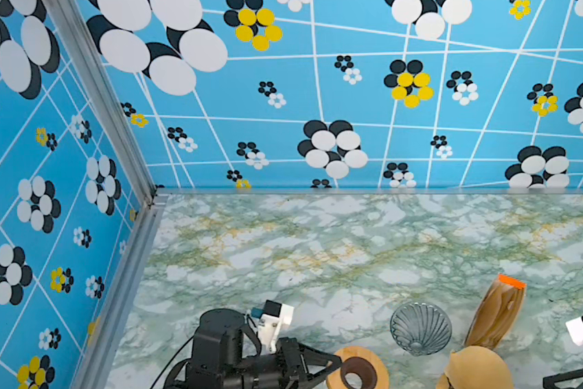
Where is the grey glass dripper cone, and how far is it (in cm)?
(418, 328), 95.2 cm
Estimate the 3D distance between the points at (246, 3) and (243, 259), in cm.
51.1
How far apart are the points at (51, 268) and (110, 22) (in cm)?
46.6
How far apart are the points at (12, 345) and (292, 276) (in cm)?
49.9
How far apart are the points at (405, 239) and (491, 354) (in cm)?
41.7
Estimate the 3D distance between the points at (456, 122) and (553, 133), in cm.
21.9
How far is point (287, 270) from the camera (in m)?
1.083
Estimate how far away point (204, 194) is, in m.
1.223
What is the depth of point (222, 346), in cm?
62.5
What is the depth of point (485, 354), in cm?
77.7
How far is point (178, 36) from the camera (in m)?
0.968
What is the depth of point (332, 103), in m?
1.089
